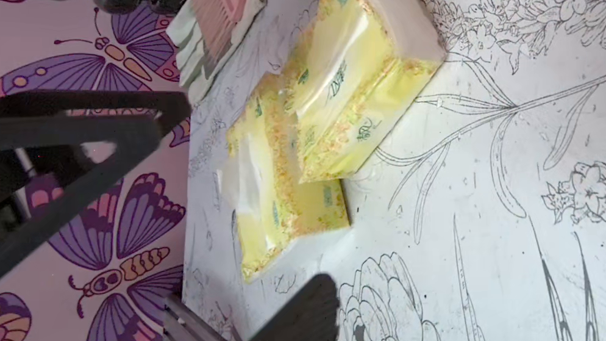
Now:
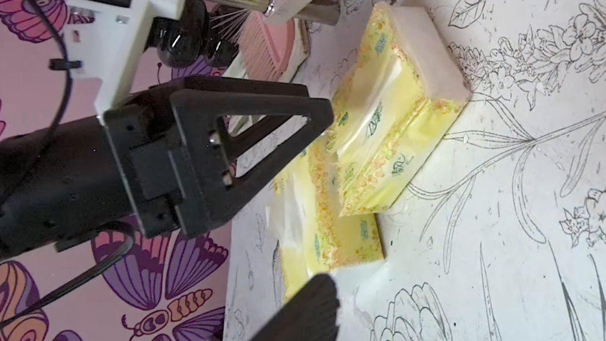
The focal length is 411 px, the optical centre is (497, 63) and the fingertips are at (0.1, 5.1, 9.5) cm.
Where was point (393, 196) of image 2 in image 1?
[359, 161]
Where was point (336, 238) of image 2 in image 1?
[296, 205]
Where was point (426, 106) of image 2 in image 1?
[396, 66]
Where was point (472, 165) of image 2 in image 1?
[447, 131]
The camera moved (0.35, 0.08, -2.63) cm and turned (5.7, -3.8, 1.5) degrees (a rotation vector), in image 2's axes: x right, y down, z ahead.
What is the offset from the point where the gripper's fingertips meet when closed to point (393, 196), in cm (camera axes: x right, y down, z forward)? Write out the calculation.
Match in image 1: (359, 161)
Lens distortion: small, but non-square pixels can throw off triangulation
Depth ≈ 31.4 cm
Right of the camera ≈ -8.0 cm
Down from the camera ≈ 9.5 cm
Offset = (right, down, depth) - fingertips = (-8.0, 9.5, 31.4) - (0.1, 5.1, 9.5) = (-8.1, 4.4, 21.9) cm
Between the fingers? no
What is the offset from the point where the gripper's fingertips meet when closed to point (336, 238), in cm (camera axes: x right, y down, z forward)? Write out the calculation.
Match in image 1: (296, 205)
Lens distortion: small, but non-square pixels can throw off triangulation
Depth ≈ 30.6 cm
Right of the camera ≈ -12.0 cm
Down from the camera ≈ 12.1 cm
Offset = (right, down, depth) - fingertips = (-12.0, 12.1, 30.6) - (0.1, 5.1, 9.5) = (-12.1, 7.0, 21.1) cm
Between the fingers? no
